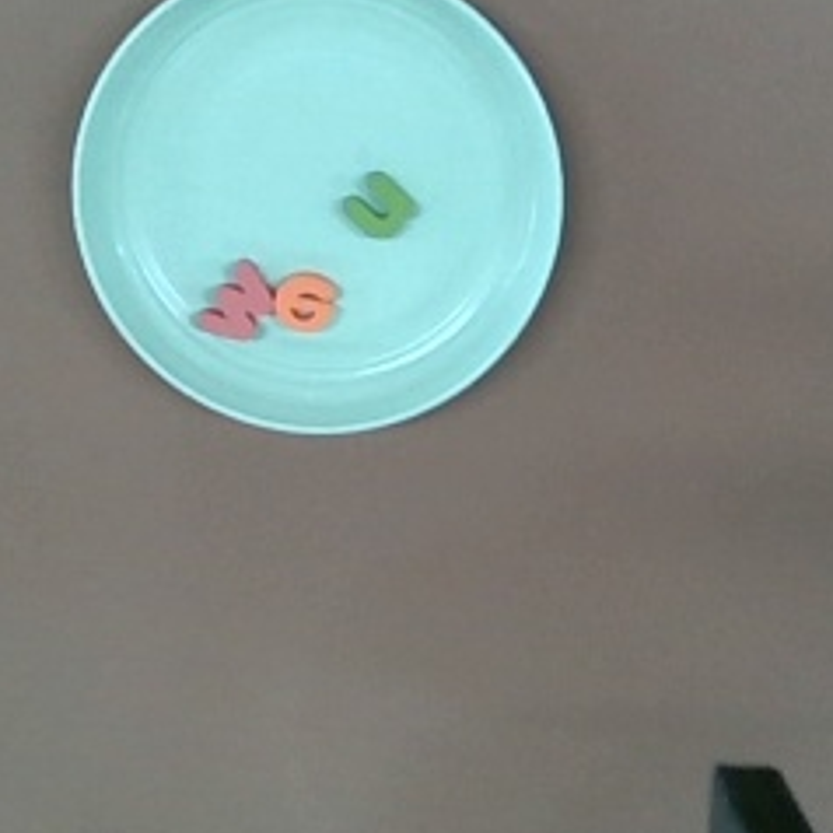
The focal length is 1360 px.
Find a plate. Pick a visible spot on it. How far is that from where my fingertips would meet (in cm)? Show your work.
Where the fingertips would meet: at (325, 796), depth: about 16.4 cm
Plate: at (292, 78), depth: about 55.2 cm
Ahead = object depth - fingertip depth = 55.2 - 16.4 = 38.8 cm
Right of the fingertips: about -3.9 cm
Down from the fingertips: about -15.1 cm
Straight-line distance = sqrt(ahead^2 + right^2 + down^2) = sqrt(38.8^2 + (-3.9)^2 + (-15.1)^2) = 41.8 cm
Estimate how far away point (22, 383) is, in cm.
59.5
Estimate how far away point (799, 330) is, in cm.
58.0
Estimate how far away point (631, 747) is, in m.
0.635
